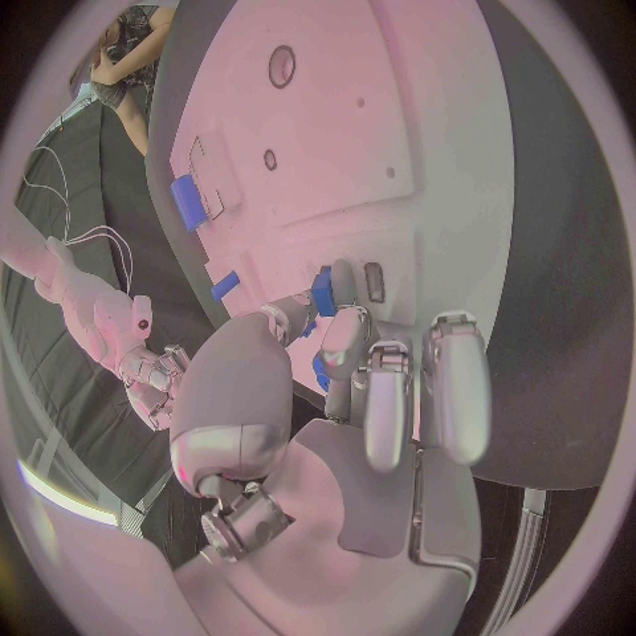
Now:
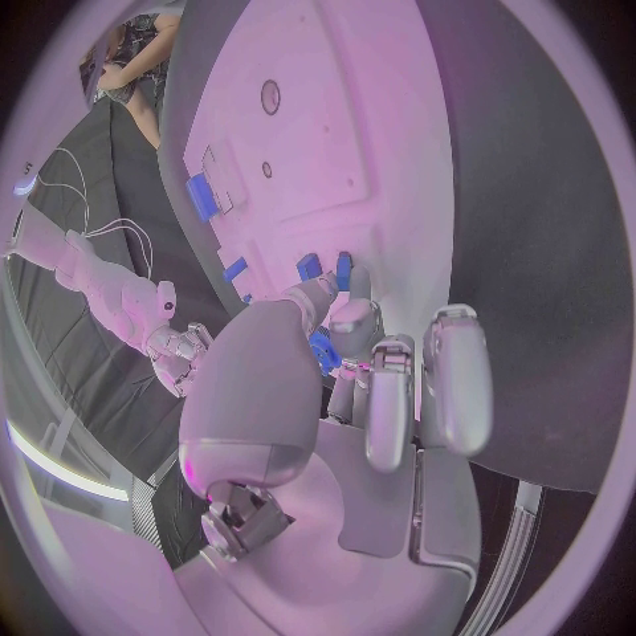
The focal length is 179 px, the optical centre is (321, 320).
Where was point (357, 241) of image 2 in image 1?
[392, 250]
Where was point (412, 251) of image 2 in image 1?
[460, 263]
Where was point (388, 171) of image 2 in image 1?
[440, 163]
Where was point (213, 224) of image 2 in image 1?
[201, 233]
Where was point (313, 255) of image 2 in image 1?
[328, 267]
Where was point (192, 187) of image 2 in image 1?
[178, 190]
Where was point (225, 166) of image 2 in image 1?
[217, 160]
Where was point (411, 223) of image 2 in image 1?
[462, 229]
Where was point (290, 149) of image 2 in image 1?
[306, 129]
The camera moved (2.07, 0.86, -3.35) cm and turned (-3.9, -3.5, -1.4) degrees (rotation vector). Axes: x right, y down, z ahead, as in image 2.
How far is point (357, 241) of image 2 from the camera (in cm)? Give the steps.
Same point in image 1: (392, 250)
Lens distortion: too large to triangulate
Depth ≈ 12.2 cm
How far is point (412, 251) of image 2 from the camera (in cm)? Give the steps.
Same point in image 1: (460, 263)
Lens distortion: too large to triangulate
Depth ≈ 10.5 cm
